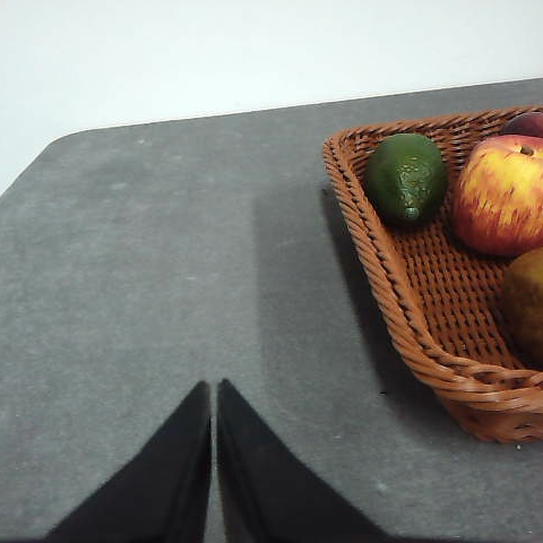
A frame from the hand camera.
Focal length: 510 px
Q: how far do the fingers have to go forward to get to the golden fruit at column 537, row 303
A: 115 mm
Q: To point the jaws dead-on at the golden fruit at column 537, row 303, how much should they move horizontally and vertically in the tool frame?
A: right 149 mm, down 27 mm
